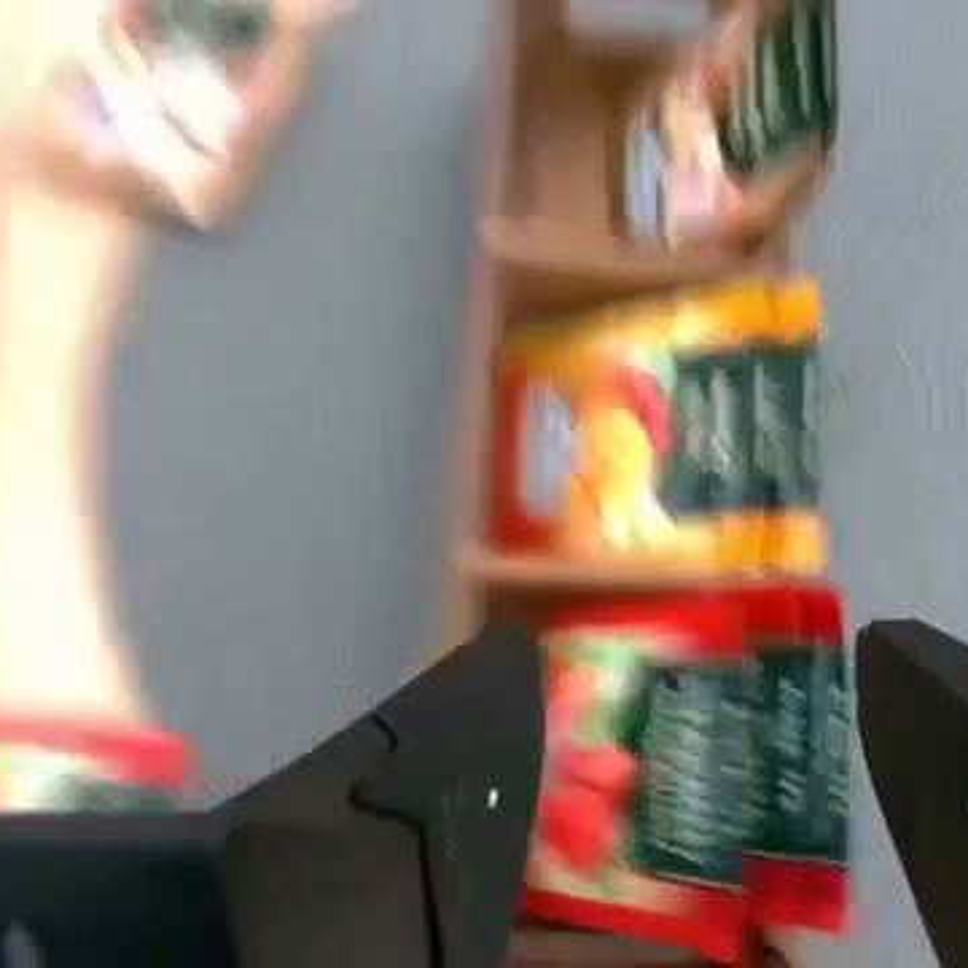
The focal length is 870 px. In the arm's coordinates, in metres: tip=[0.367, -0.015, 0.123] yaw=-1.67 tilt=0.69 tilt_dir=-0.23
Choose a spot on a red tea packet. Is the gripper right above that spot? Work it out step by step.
Red tea packet: pixel (678, 759)
Where the gripper would land: (632, 687)
Error right in the picture ~ 0.008 m
Error up in the picture ~ -0.014 m
Picture right, in the arm's axes = (cos(yaw), sin(yaw)) = (cos(-1.67), sin(-1.67)) = (-0.099, -0.995)
Picture up, in the arm's axes = (-sin(yaw), cos(yaw)) = (0.995, -0.099)
Move = error right * picture right + error up * picture up = 0.008 * (-0.099, -0.995) + (-0.014) * (0.995, -0.099) = (-0.015, -0.007) m
Target = tip + move = (0.367, -0.015) + (-0.015, -0.007) = (0.352, -0.022) m
Distance to move = sqrt((-0.015)**2 + (-0.007)**2) = 0.017 m
Lined up (within 0.02 m)? 0.017 < 0.02, so yes
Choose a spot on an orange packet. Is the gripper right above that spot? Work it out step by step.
Orange packet: pixel (662, 428)
Where the gripper would land: (632, 687)
Error right in the picture ~ 0.006 m
Error up in the picture ~ 0.054 m
Picture right, in the arm's axes = (cos(yaw), sin(yaw)) = (cos(-1.67), sin(-1.67)) = (-0.099, -0.995)
Picture up, in the arm's axes = (-sin(yaw), cos(yaw)) = (0.995, -0.099)
Move = error right * picture right + error up * picture up = 0.006 * (-0.099, -0.995) + 0.054 * (0.995, -0.099) = (0.053, -0.011) m
Target = tip + move = (0.367, -0.015) + (0.053, -0.011) = (0.420, -0.026) m
Distance to move = sqrt(0.053**2 + (-0.011)**2) = 0.054 m
Lined up (within 0.02 m)? 0.054 >= 0.02, so no
